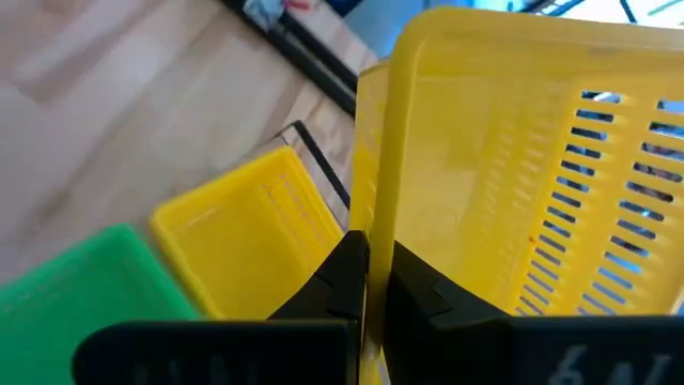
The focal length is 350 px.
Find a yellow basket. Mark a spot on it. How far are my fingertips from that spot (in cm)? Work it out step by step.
Where the fingertips would meet: at (373, 252), depth ≈ 10.9 cm
Yellow basket: at (248, 233), depth ≈ 29.9 cm
Ahead = object depth − fingertip depth = 29.9 − 10.9 = 19.0 cm
Right of the fingertips ≈ -8.9 cm
Down from the fingertips ≈ 1.6 cm
Straight-line distance = √(ahead² + right² + down²) = √(19.0² + (-8.9)² + 1.6²) = 21.0 cm
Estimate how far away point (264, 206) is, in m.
0.315
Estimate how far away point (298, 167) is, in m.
0.274
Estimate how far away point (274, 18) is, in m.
0.590
